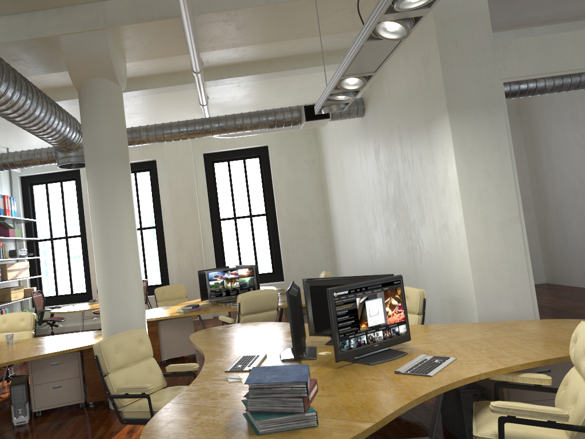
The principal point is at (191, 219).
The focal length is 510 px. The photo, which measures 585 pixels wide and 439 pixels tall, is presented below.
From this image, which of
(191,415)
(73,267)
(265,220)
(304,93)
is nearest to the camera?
(191,415)

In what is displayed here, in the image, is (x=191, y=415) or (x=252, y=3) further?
(x=252, y=3)

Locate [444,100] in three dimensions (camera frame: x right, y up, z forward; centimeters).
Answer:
(260, 122, 520)

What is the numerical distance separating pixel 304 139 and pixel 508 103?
15.6 ft

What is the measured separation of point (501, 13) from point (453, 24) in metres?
2.62

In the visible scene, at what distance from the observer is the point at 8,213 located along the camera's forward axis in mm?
10948

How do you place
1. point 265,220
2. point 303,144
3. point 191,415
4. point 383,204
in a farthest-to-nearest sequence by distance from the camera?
1. point 265,220
2. point 303,144
3. point 383,204
4. point 191,415

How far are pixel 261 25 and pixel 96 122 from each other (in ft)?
7.24

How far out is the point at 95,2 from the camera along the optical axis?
5.49 m

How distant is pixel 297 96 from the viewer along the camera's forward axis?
33.1 ft

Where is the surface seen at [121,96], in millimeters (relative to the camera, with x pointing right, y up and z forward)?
(-813, 1436, 5939)

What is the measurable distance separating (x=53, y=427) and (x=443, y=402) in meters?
3.70

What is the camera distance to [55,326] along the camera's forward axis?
34.3 feet

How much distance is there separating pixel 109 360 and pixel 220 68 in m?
5.38

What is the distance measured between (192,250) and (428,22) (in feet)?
25.0

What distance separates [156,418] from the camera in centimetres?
286

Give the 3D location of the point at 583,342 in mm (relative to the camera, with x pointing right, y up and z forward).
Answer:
(2085, -655, 2697)

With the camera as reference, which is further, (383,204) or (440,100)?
(383,204)

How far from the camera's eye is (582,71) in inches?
200

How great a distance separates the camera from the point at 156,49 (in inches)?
244

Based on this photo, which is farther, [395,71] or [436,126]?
[395,71]

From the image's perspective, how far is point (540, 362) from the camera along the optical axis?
3153 mm

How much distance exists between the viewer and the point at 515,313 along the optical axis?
197 inches
